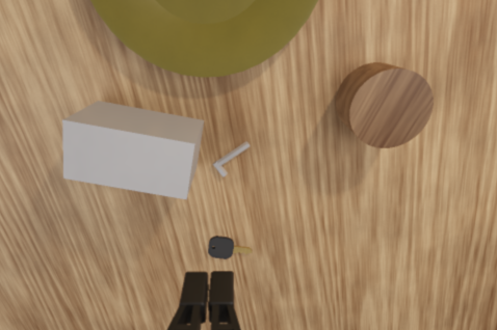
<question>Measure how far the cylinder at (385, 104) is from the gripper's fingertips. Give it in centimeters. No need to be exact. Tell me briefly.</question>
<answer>18 cm in a straight line.</answer>
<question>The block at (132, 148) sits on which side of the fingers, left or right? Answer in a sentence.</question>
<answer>Pretty sure it's left.</answer>
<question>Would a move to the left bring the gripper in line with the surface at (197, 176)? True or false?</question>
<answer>true</answer>
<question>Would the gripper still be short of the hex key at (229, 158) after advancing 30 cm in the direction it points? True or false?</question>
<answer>false</answer>
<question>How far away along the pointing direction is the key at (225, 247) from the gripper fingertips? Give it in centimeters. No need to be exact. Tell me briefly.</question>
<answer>Roughly 18 cm ahead of the tips.</answer>
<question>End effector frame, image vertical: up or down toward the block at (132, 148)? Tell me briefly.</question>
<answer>Up, as the camera sees it.</answer>
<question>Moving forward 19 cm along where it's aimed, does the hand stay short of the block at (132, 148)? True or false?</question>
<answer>false</answer>
